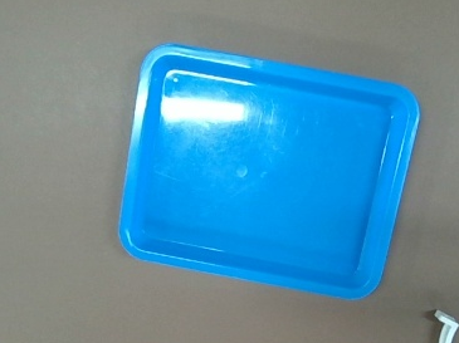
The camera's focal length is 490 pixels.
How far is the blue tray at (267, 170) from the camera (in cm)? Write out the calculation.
Physical span ≈ 33.5 cm
Opposite edges: (129, 147), (400, 196)
Apparent span = √((400 − 129)² + (196 − 147)²) = 275 px
Distance = focal length × physical span / apparent span = 490 × 33.5 / 275 = 59.7 cm
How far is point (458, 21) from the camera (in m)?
0.571
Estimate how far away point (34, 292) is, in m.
0.663
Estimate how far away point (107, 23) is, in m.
0.593
